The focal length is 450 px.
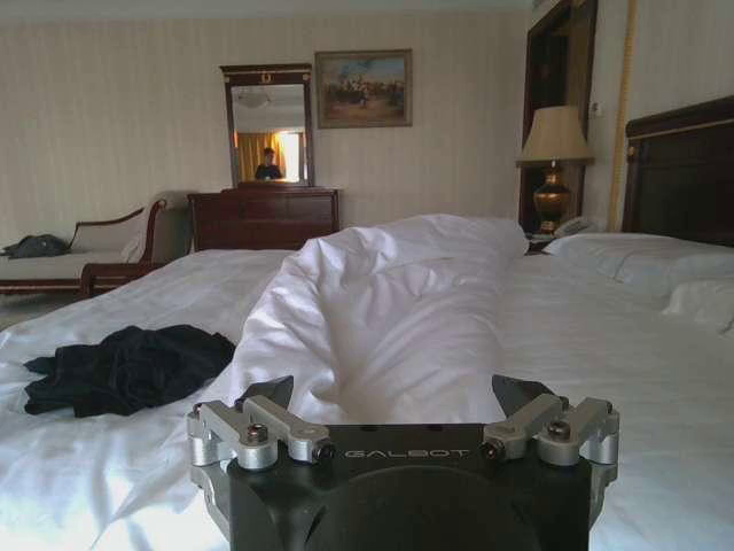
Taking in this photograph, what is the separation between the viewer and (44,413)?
62.7 cm

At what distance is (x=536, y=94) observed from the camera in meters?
3.54

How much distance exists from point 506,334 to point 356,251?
1.548 feet

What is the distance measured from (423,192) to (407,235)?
9.939 ft

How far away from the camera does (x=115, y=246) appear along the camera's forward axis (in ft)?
12.57

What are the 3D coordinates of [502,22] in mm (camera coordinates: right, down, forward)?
(1071, -2066, 3585)

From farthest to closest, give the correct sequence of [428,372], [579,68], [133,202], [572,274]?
[133,202], [579,68], [572,274], [428,372]

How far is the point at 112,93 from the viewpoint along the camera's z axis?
371.2cm

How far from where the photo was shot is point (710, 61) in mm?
1702

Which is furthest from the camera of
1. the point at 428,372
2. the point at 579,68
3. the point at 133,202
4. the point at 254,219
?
the point at 133,202

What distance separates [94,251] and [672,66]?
4.14 meters

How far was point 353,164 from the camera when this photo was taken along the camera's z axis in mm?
3824

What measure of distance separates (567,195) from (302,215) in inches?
73.78

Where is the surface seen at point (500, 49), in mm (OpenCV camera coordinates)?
(1064, -1866, 3627)

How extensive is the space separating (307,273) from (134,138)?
12.756ft

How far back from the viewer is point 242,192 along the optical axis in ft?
11.30

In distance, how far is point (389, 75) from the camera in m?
3.67

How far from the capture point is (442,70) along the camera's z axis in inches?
144.21

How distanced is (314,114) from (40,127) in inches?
91.30

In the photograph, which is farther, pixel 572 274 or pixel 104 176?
pixel 104 176

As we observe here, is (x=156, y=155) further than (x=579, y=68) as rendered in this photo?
Yes

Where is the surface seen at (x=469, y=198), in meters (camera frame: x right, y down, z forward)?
(0.862, -0.711, 3.868)

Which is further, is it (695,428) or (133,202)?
(133,202)
